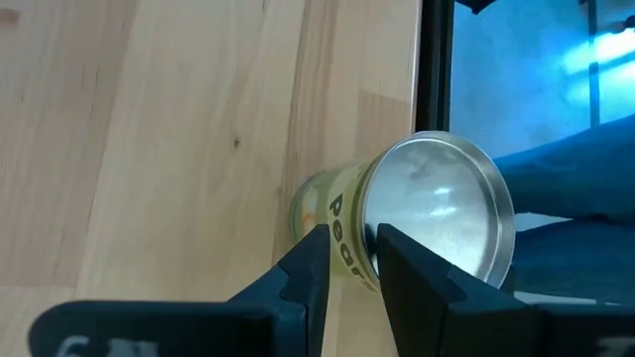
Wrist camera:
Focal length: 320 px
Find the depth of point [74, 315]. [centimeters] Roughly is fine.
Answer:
The camera is 4 centimeters from point [74, 315].
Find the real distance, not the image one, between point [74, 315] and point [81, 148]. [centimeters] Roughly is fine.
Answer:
Close to 16 centimeters.
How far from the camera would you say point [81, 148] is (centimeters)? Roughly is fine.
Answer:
Point [81, 148] sits about 16 centimeters away.
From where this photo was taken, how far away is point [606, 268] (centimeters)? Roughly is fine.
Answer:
It's roughly 59 centimeters from the lens.
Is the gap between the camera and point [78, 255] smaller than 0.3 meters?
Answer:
Yes
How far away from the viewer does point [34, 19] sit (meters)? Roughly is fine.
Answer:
Depth: 0.16 meters.
